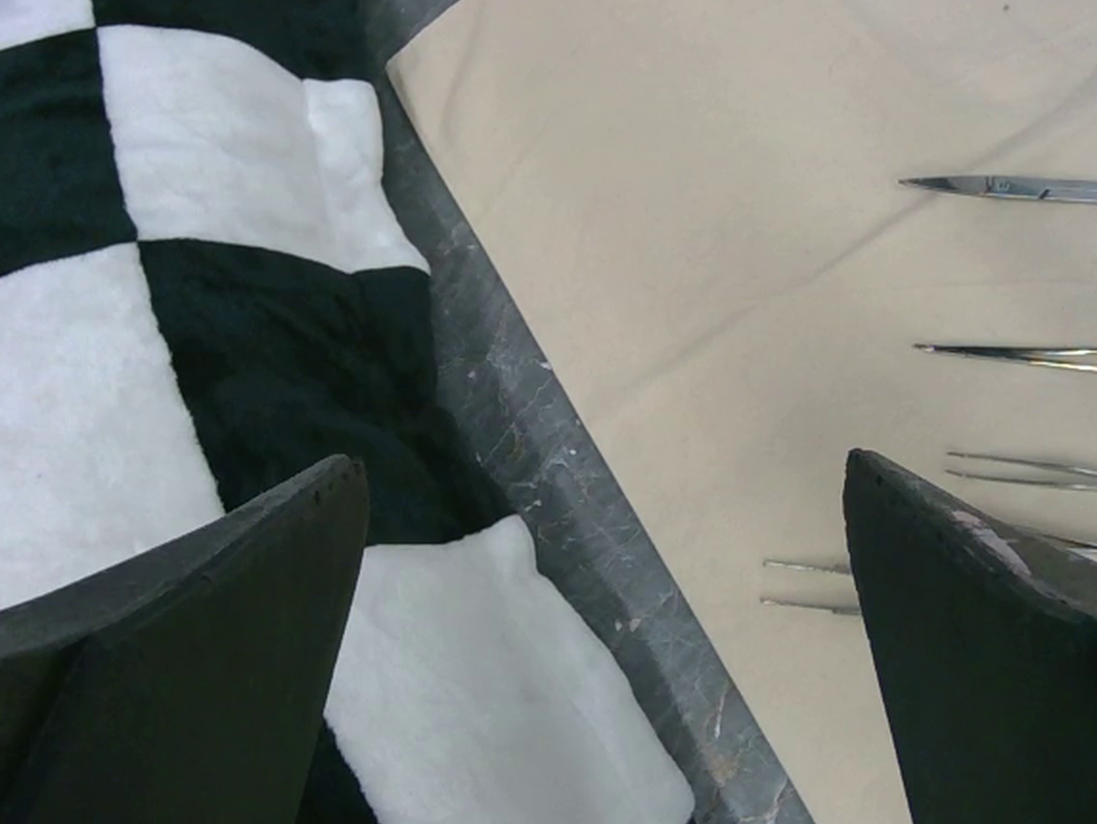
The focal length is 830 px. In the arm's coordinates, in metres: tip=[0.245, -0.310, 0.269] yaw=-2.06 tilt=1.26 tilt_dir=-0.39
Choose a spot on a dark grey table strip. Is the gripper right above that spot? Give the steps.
Dark grey table strip: at (529, 439)
Spot straight below the gripper: (770, 598)
Error right in the picture ≈ -0.120 m
Error up in the picture ≈ 0.085 m
Picture right, in the arm's axes = (cos(yaw), sin(yaw)) = (cos(-2.06), sin(-2.06)) = (-0.470, -0.883)
Picture up, in the arm's axes = (-sin(yaw), cos(yaw)) = (0.883, -0.470)
Move = error right · picture right + error up · picture up = -0.120 · (-0.470, -0.883) + 0.085 · (0.883, -0.470) = (0.131, 0.066) m
Target = tip + move = (0.245, -0.310) + (0.131, 0.066) = (0.376, -0.244) m
Length of the move = √(0.131² + 0.066²) = 0.147 m
Lined up (within 0.02 m)? 0.147 ≥ 0.02, so no
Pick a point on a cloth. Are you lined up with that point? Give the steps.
Cloth: at (680, 94)
Spot straight below the gripper: (770, 598)
Error right in the picture ≈ -0.028 m
Error up in the picture ≈ 0.275 m
Picture right, in the arm's axes = (cos(yaw), sin(yaw)) = (cos(-2.06), sin(-2.06)) = (-0.470, -0.883)
Picture up, in the arm's axes = (-sin(yaw), cos(yaw)) = (0.883, -0.470)
Move = error right · picture right + error up · picture up = -0.028 · (-0.470, -0.883) + 0.275 · (0.883, -0.470) = (0.256, -0.105) m
Target = tip + move = (0.245, -0.310) + (0.256, -0.105) = (0.501, -0.415) m
Length of the move = √(0.256² + (-0.105)²) = 0.277 m
Lined up (within 0.02 m)? 0.277 ≥ 0.02, so no
